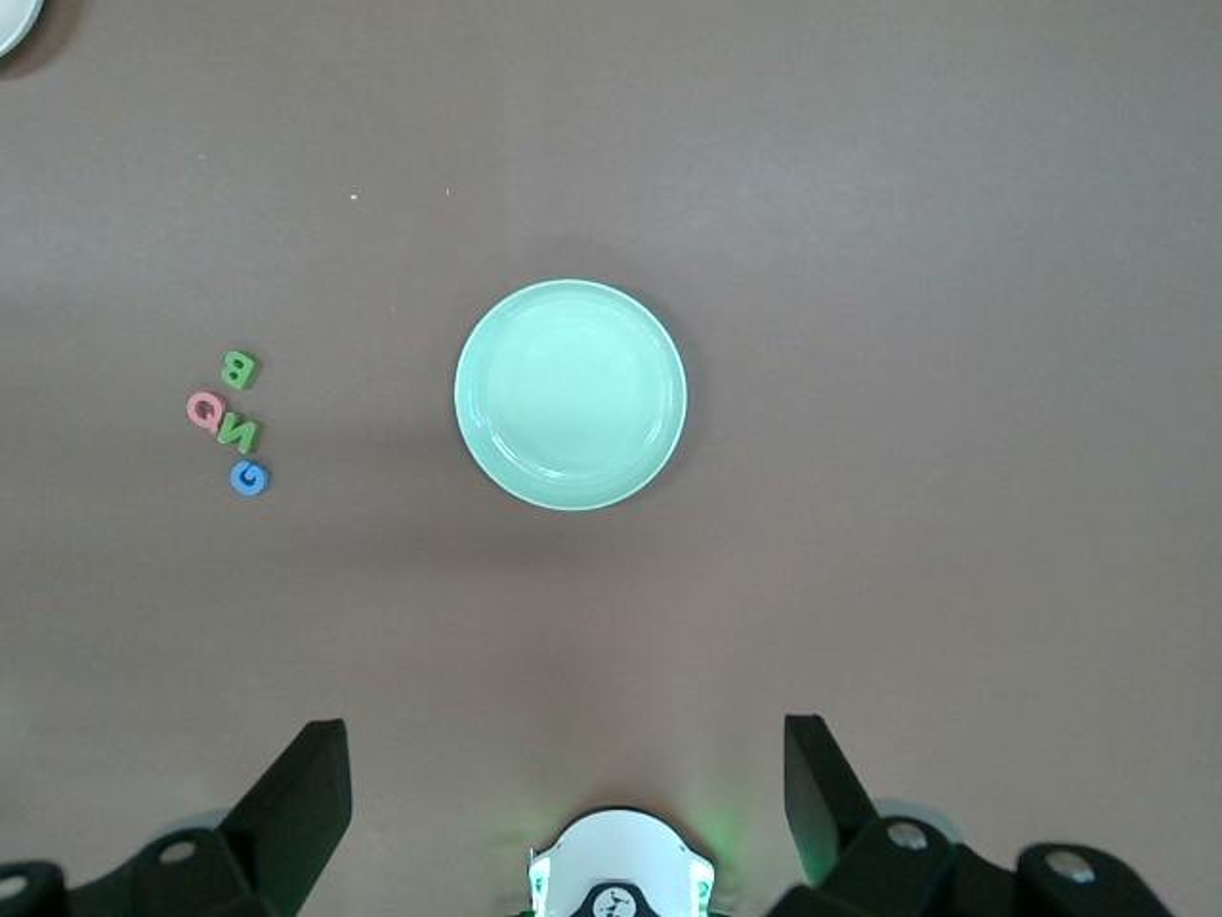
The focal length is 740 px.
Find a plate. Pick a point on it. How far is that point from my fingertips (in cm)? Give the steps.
Where the fingertips would meet: at (566, 730), depth: about 16.4 cm
Plate: at (569, 383), depth: about 65.0 cm
Forward = object depth - fingertip depth = 65.0 - 16.4 = 48.6 cm
Right of the fingertips: about -2.9 cm
Down from the fingertips: about -12.9 cm
Straight-line distance = sqrt(forward^2 + right^2 + down^2) = sqrt(48.6^2 + (-2.9)^2 + (-12.9)^2) = 50.4 cm
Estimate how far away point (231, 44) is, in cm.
60.7
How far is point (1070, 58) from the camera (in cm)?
57.6
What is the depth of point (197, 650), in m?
0.730
